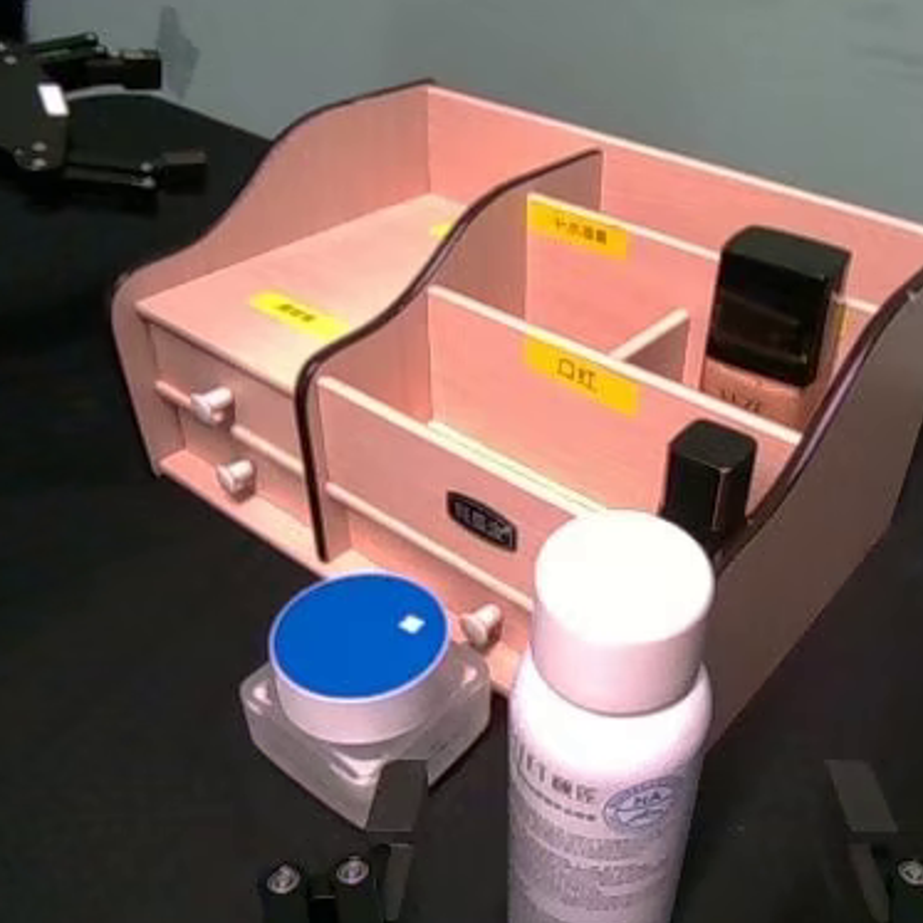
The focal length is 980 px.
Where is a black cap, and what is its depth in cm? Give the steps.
Location: (780, 278)
Edge pixels: (752, 369), (792, 234)
Span in the image = √((792 - 752)² + (369 - 234)²) = 141 px
Real span ≈ 4.5 cm
Depth = focal length × real span / span in the image = 980 × 4.5 / 141 = 31.3 cm
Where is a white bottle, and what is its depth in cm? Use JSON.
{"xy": [612, 704], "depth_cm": 18.8}
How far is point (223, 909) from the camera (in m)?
0.279
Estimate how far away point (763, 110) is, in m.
0.532
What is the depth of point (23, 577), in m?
0.381
